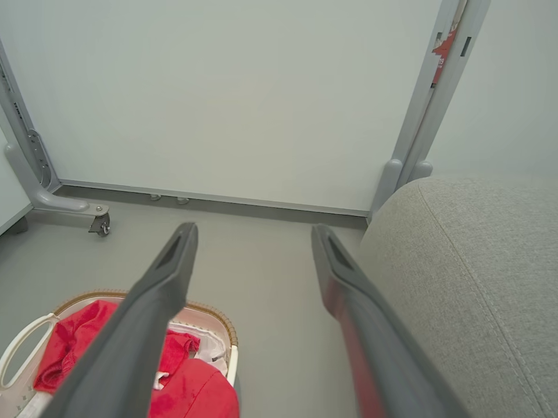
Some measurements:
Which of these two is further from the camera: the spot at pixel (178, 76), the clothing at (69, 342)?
I think the spot at pixel (178, 76).
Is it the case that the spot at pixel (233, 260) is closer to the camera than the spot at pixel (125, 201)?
yes
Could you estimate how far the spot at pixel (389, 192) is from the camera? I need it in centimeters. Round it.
Somewhere near 74 cm.
